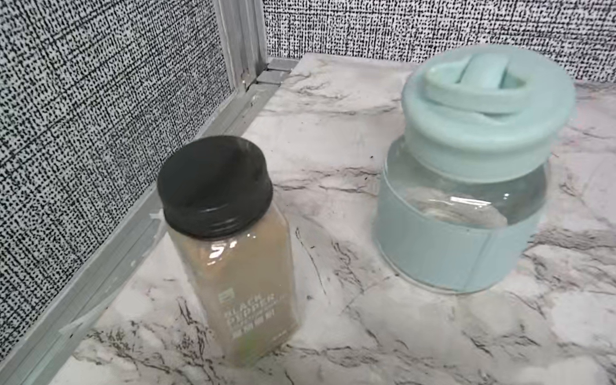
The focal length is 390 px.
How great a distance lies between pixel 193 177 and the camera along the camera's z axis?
136mm

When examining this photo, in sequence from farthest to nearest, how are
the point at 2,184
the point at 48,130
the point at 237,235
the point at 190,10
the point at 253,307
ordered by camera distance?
the point at 190,10 → the point at 48,130 → the point at 2,184 → the point at 253,307 → the point at 237,235

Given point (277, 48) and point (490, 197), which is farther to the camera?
point (277, 48)

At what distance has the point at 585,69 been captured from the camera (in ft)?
1.274

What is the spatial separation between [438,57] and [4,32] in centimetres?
24.5

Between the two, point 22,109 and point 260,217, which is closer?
point 260,217

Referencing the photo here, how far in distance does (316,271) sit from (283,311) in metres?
0.062

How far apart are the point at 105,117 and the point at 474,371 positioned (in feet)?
0.973

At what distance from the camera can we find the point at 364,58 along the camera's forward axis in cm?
41.4

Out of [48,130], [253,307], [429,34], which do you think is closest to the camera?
[253,307]

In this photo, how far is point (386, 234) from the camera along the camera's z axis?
218 mm

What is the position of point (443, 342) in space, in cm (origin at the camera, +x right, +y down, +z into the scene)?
(6.7, 7.1, 19.8)

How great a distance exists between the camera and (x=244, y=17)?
0.433m

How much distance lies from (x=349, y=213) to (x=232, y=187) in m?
0.138

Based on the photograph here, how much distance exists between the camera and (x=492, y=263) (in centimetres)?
19.5

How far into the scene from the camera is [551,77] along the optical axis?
0.167 metres

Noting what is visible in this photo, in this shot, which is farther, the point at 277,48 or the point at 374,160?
the point at 277,48

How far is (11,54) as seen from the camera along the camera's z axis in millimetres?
228

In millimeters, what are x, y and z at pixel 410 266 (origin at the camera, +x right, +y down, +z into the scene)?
(53, 37, 209)

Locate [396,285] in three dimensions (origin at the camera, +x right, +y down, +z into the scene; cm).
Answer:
(4.9, 5.0, 22.1)

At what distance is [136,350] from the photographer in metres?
0.197

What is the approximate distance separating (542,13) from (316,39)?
0.209 meters

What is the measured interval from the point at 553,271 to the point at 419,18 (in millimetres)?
274
